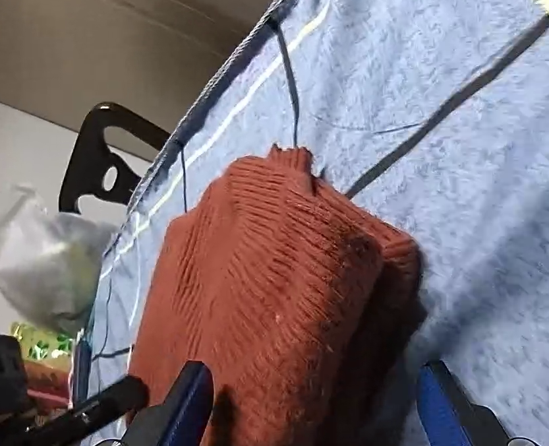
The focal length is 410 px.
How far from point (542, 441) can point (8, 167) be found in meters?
1.340

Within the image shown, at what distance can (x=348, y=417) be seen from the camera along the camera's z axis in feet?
0.376

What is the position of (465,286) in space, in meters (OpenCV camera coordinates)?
(0.054, 0.017, 0.104)

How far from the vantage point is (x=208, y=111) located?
1.178 ft

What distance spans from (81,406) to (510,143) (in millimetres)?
232

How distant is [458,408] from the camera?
0.081 metres

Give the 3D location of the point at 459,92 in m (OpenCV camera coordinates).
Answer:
(0.068, -0.051, 0.137)

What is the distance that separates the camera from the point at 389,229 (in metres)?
0.140

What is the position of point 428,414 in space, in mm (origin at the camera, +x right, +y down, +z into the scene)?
(41, 51, 94)

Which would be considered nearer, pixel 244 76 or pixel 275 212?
pixel 275 212

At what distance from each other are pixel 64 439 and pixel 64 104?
1211mm

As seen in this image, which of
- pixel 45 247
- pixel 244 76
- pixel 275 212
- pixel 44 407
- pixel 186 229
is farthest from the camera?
pixel 45 247

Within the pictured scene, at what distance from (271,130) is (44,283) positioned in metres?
0.808

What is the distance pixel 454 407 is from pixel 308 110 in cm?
19.1

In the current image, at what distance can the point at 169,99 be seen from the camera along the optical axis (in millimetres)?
1123

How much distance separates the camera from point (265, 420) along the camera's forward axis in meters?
0.103

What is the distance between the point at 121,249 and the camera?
0.585 metres

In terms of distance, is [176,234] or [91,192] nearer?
[176,234]

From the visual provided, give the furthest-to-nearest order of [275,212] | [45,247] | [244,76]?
[45,247]
[244,76]
[275,212]

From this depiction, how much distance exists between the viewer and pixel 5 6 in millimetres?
808

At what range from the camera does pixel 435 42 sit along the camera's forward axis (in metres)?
0.156

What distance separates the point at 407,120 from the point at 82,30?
1.059 meters

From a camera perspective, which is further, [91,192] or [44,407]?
[91,192]
